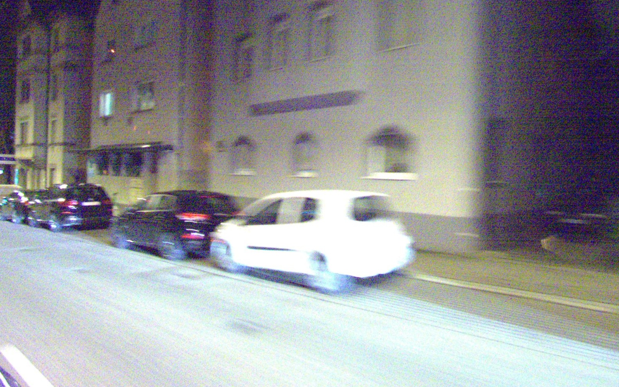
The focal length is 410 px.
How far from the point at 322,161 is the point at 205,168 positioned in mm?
8805

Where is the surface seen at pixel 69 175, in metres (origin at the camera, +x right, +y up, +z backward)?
(-15.36, 1.12, -27.37)

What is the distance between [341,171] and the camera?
35.1 feet

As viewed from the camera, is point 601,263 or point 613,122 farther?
point 613,122

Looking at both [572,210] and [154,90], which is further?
[154,90]

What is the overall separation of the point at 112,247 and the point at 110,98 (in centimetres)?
1449

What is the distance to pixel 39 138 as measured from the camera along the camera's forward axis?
2896 cm

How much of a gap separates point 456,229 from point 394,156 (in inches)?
101

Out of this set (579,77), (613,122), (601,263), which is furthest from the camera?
(613,122)

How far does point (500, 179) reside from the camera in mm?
10007

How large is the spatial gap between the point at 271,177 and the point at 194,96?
24.2 feet

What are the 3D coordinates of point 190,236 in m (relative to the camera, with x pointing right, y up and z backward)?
(-2.46, -0.87, -8.79)

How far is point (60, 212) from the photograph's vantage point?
14.5 metres

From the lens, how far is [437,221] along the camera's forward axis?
347 inches

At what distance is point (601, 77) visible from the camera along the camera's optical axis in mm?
20666

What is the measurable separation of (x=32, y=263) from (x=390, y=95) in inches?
325

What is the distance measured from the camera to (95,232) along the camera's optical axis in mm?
14650

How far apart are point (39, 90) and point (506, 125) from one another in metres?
30.3

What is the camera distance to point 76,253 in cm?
995

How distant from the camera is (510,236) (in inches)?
413

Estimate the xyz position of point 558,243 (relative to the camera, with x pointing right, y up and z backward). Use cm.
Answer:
(618, -120, -994)

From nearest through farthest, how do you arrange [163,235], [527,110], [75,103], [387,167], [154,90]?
1. [163,235]
2. [387,167]
3. [527,110]
4. [154,90]
5. [75,103]

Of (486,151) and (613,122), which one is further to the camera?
(613,122)
